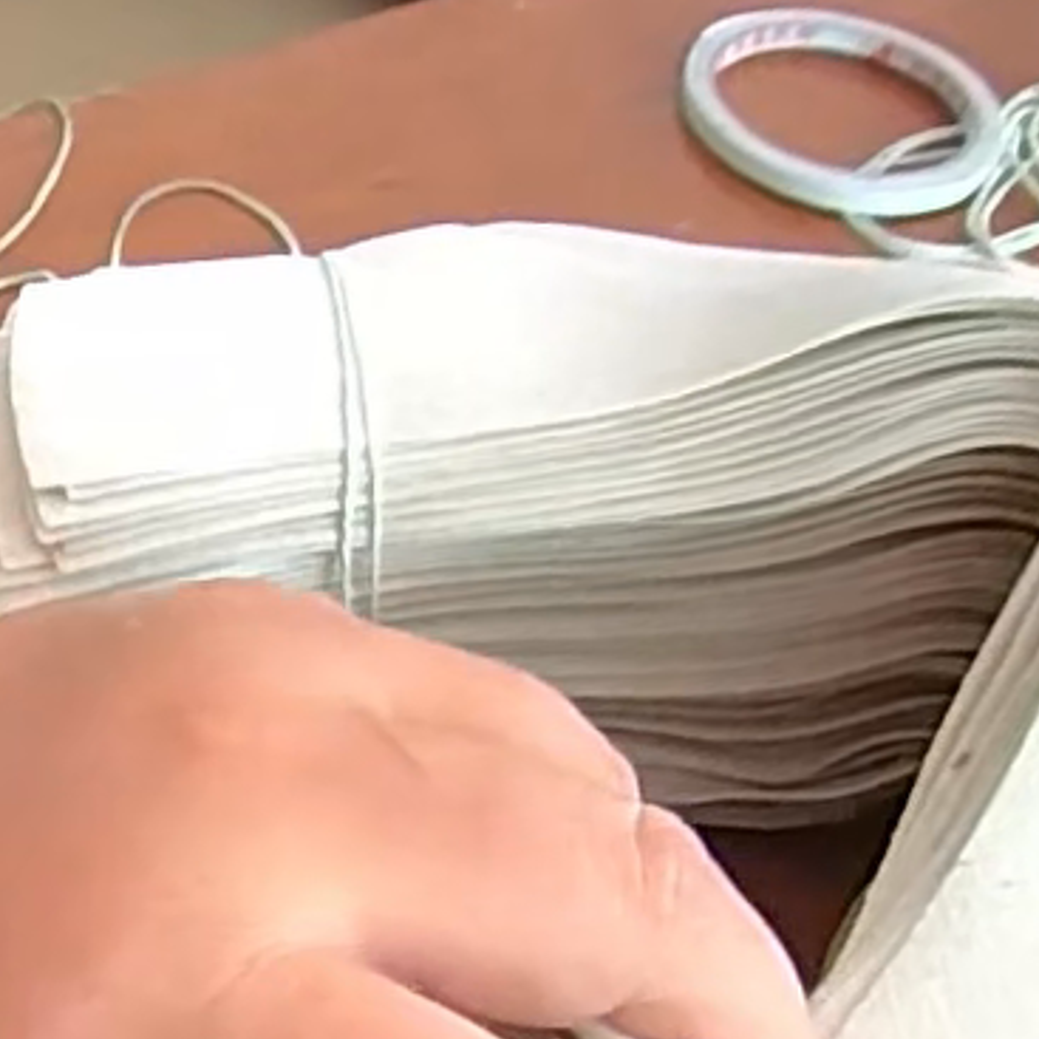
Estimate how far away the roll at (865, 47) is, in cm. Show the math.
Edges: (681, 67), (997, 160)
True size ~ 9.8 cm
Size in pixels = sqrt((997 - 681)**2 + (160 - 67)**2) = 329 px
Focal length ~ 1640 px
Depth = focal length * true size / size in pixels = 1640 * 9.8 / 329 = 48.9 cm
